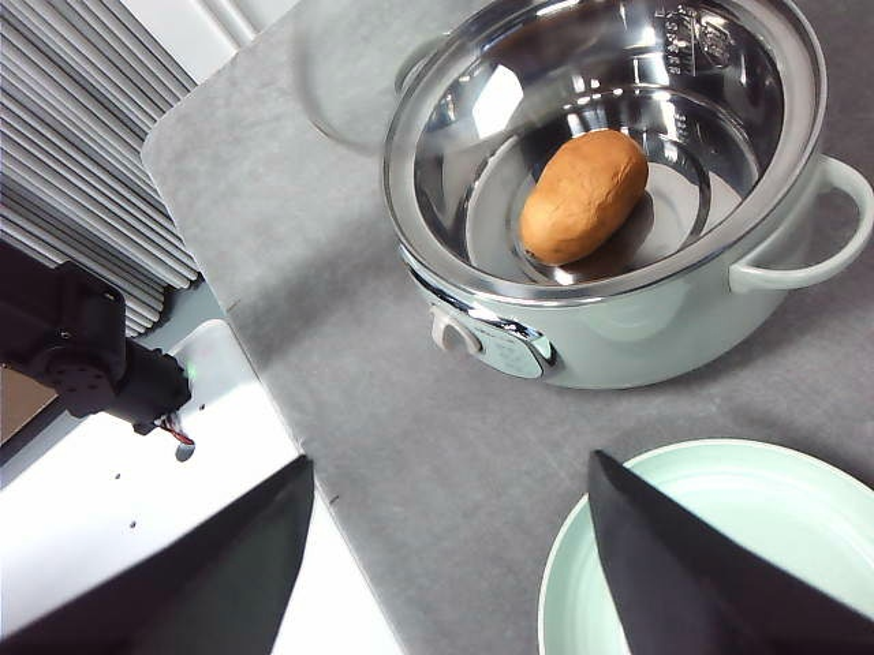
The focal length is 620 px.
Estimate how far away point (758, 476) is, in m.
0.344
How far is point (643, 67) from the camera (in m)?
0.404
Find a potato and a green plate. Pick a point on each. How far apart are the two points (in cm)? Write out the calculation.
Potato: pixel (590, 187), depth ≈ 36.0 cm
Green plate: pixel (787, 505), depth ≈ 33.6 cm
Offset across the image ≈ 20.5 cm
Depth offset = 36.0 - 33.6 = 2.4 cm
Total distance = √(offset across the image² + depth offset²) = √(20.5² + 2.4²) = 20.6 cm
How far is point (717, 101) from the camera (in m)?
0.382
